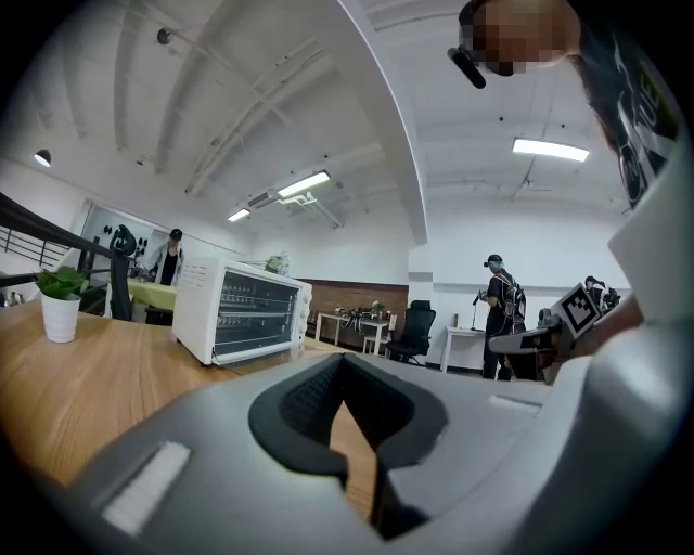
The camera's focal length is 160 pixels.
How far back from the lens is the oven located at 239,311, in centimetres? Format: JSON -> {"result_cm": 41.9}
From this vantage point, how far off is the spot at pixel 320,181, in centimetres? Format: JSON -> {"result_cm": 250.9}
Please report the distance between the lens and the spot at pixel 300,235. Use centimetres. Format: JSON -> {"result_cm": 463.0}
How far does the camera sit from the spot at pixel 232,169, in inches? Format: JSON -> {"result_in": 117.1}
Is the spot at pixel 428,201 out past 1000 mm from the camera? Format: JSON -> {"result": true}
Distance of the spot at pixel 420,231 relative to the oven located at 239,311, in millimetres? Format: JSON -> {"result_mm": 2496}
